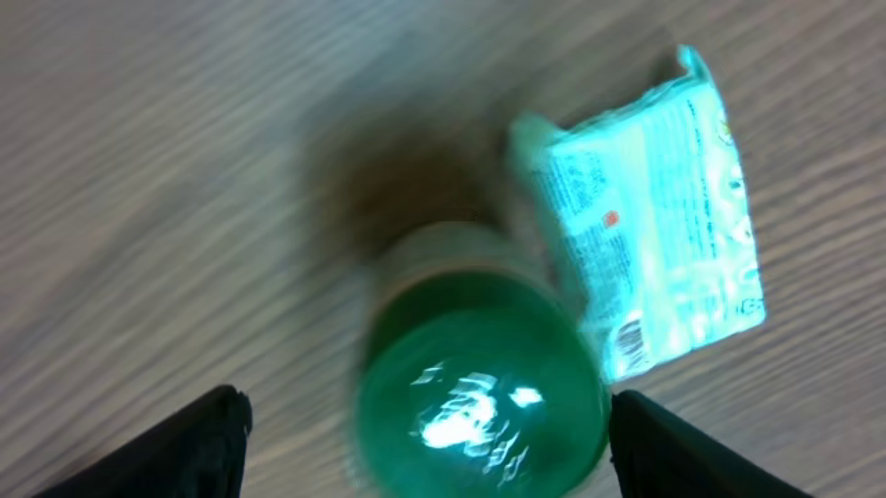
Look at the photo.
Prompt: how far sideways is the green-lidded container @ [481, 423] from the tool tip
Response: About 0.9 cm to the right, I think.

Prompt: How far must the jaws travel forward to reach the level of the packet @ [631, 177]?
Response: 7.6 cm more.

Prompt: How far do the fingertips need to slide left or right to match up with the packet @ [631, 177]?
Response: For the packet @ [631, 177]: 6.5 cm to the right.

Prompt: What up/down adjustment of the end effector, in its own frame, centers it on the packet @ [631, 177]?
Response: You need 3.0 cm up.

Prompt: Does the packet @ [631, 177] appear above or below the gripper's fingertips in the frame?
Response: In the frame, the packet @ [631, 177] is above the gripper's fingertips.

